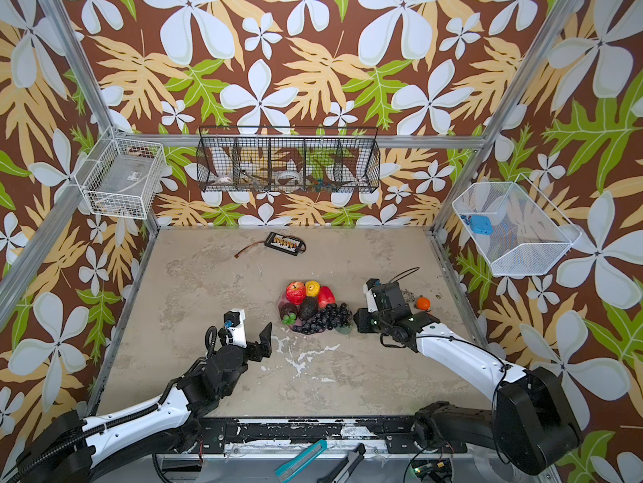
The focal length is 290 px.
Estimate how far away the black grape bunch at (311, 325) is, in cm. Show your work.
Endpoints: (295, 325), (327, 325)
Real size ≈ 10.0 cm
Size in pixels = 327 - 295 = 32 px
Depth = focal length * real size / size in pixels = 290 * 10.0 / 32 = 90.6 cm
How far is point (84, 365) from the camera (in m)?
0.826
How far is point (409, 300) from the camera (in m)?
1.017
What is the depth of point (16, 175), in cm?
60.0
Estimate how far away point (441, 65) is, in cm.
79.0
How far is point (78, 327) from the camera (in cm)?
79.8
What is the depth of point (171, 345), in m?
0.912
